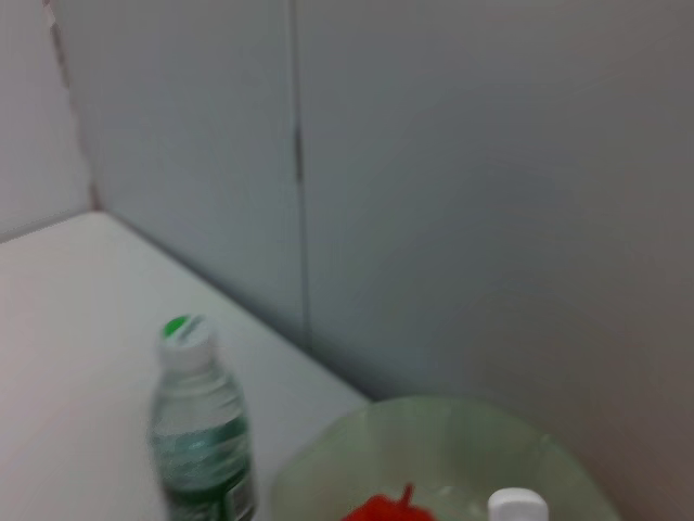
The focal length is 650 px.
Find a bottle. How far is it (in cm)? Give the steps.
Pixel: (198, 426)
Opposite edges: (150, 424), (245, 415)
Size in the image = √((245 − 150)² + (424 − 415)²) = 95 px
True size ≈ 5.5 cm
Distance from the camera = focal length × true size / size in the image = 650 × 5.5 / 95 = 37.6 cm
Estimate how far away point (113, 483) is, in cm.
49.7
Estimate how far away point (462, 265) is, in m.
0.456
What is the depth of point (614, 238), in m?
0.368
